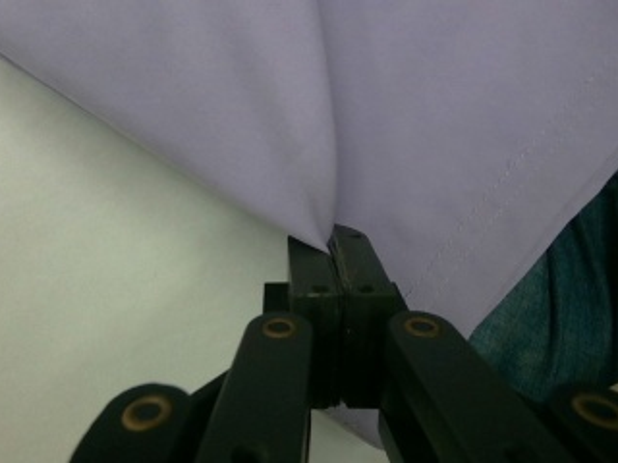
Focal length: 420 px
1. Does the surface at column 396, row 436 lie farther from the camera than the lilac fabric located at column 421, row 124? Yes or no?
no
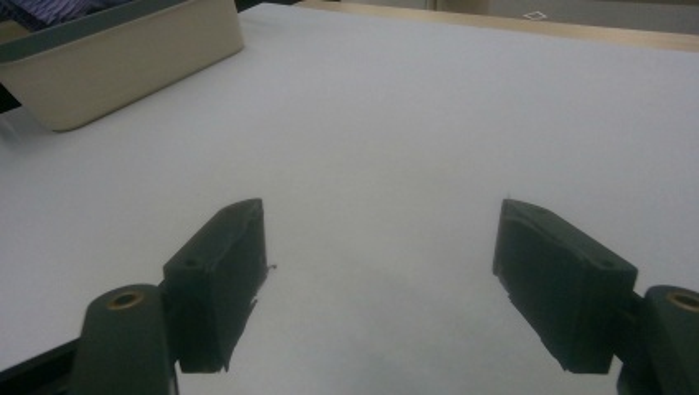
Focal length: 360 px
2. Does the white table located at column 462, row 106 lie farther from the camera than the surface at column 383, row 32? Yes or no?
no
